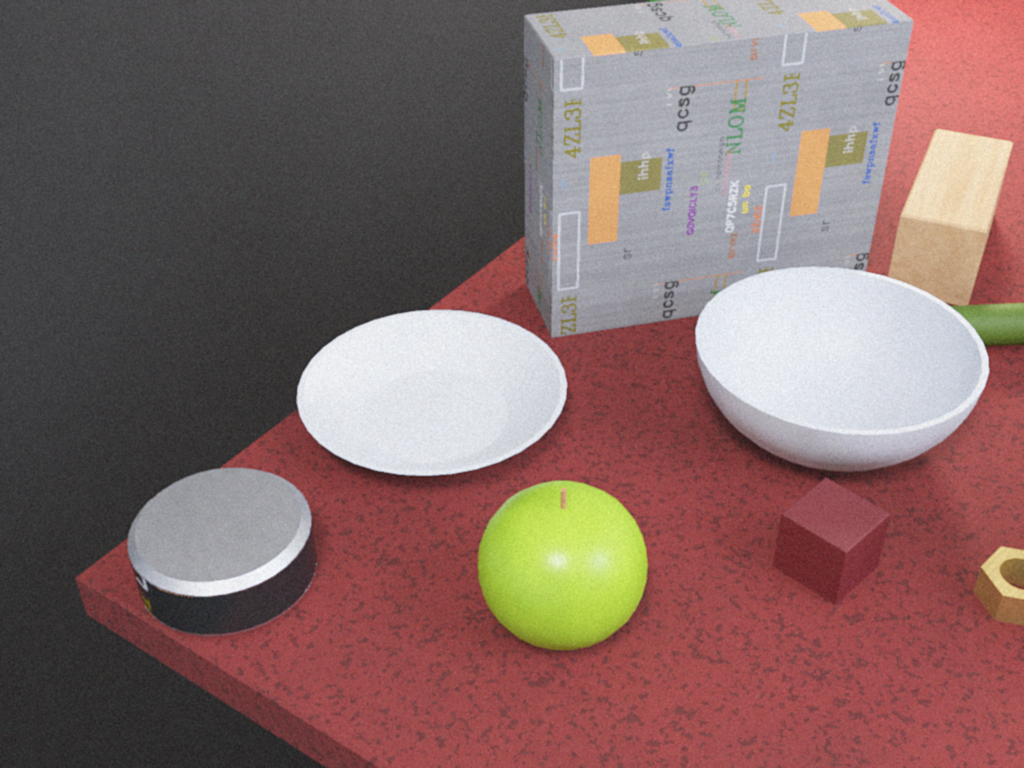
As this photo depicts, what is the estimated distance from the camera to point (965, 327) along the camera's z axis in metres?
0.665

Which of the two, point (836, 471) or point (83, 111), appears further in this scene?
point (83, 111)

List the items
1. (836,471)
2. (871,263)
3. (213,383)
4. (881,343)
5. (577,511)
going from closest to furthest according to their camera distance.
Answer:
(577,511) → (836,471) → (881,343) → (871,263) → (213,383)

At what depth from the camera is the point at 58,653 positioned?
103.0cm

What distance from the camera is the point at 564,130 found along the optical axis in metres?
0.673

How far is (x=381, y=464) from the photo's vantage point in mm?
637

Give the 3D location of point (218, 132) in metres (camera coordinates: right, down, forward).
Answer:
(-0.232, -0.198, 0.978)

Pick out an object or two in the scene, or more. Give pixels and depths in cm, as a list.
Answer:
- bowl [839, 366]: 71.6 cm
- plate [431, 392]: 70.8 cm

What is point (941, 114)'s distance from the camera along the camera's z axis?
0.996 m

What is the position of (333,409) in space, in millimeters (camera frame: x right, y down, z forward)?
(-98, 14, 683)

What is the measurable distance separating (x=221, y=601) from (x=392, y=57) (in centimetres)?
69.5

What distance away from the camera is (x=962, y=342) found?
668mm

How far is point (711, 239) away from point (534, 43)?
0.518 ft

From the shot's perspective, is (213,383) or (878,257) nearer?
(878,257)

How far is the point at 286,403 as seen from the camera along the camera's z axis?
1172 millimetres

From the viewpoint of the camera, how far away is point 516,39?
4.212ft

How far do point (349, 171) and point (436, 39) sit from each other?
15.8 cm

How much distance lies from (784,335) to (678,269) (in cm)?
7.6
